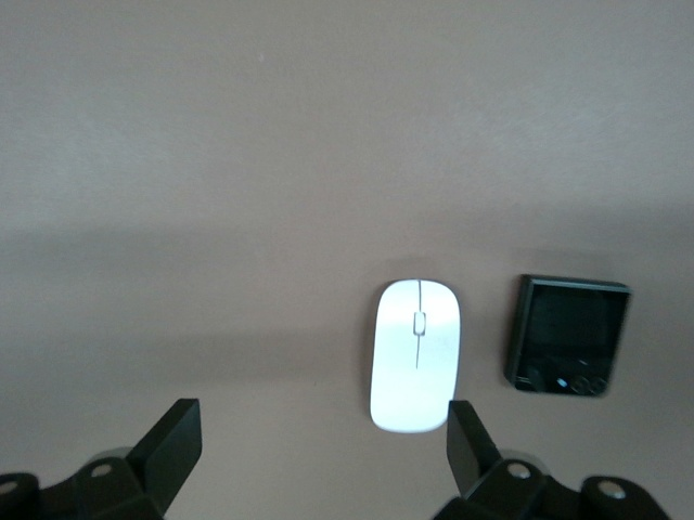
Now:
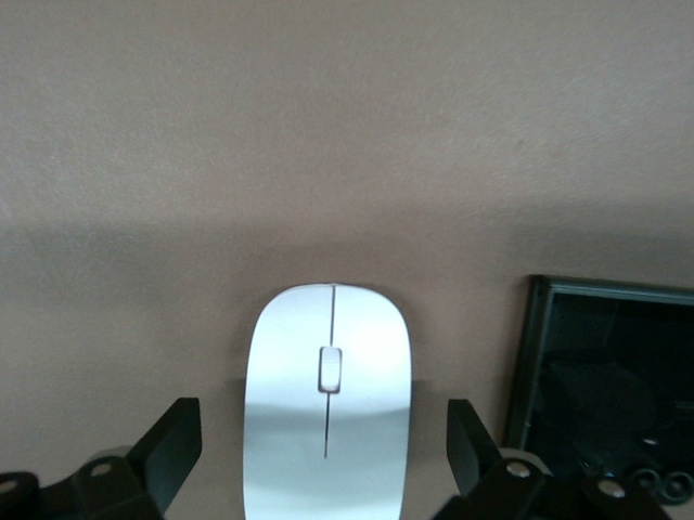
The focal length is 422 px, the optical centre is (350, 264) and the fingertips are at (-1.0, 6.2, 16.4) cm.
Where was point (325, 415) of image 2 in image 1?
[417, 346]
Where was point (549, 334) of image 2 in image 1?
[530, 309]
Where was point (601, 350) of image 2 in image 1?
[558, 317]
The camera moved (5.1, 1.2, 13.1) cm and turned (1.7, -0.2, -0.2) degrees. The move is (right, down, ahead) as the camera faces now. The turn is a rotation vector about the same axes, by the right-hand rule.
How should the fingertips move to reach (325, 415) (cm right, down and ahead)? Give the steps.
Same point in image 1: (417, 346)
Lens distortion: small
Without the rotation = (417, 346) rotated by (-1.7, 0.2, 0.2) degrees = (419, 359)
Disparity in x = 419 - 325 = 94 px
Pixels from centre = 419 - 350 = 69 px
Depth = (focal length * move right - pixels from centre * move ahead) / disparity = (422 * 5.1 - 69 * 13.1) / 94 = (2152.2 - 903.9) / 94 = 1248.3 / 94 = 13.3 cm
Right of the camera = (x - centre x) * depth / focal length = (325 - 350) * 13.3 / 422 = -0.8 cm
Down from the camera = (y - centre y) * depth / focal length = (415 - 264) * 13.3 / 422 = 4.8 cm
Offset = (right, down, depth) - fingertips = (-0.8, 4.8, 13.3) - (-1.0, 6.2, 16.4) = (0.2, -1.4, -3.1) cm
Between the fingers? maybe
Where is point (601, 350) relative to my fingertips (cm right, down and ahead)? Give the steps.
Same point in image 1: (558, 317)
Lens distortion: small
Without the rotation = (558, 317) rotated by (-1.7, 0.2, 0.2) degrees = (561, 331)
Disparity in x = 561 - 601 = -40 px
Pixels from centre = 561 - 350 = 211 px
Depth = (focal length * move right - pixels from centre * move ahead) / disparity = (422 * 5.1 - 211 * 13.1) / (-40) = (2152.2 - 2764.1) / (-40) = -611.9 / (-40) = 15.3 cm
Right of the camera = (x - centre x) * depth / focal length = (601 - 350) * 15.3 / 422 = 9.1 cm
Down from the camera = (y - centre y) * depth / focal length = (350 - 264) * 15.3 / 422 = 3.1 cm
Offset = (right, down, depth) - fingertips = (9.1, 3.1, 15.3) - (-1.0, 6.2, 16.4) = (10.1, -3.1, -1.1) cm
Between the fingers? no
